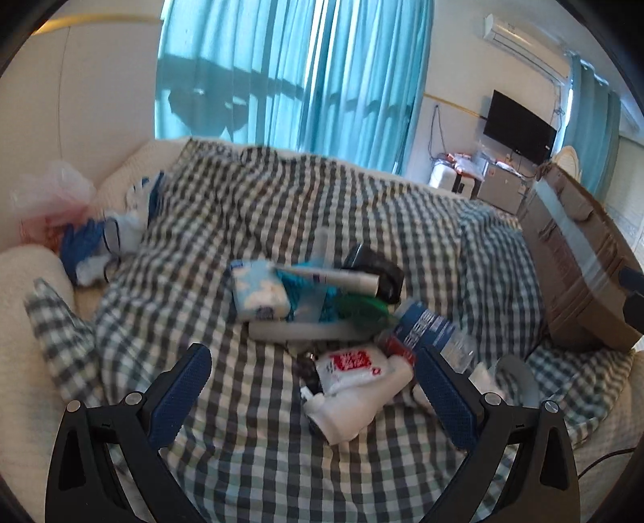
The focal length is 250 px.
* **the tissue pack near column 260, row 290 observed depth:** 24.3 cm
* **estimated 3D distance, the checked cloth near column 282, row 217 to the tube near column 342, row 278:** 13.7 cm
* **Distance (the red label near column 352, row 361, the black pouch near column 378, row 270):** 9.3 cm
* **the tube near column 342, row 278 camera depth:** 24.0 cm
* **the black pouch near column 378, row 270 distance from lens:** 24.2 cm
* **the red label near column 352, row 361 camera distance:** 21.3 cm
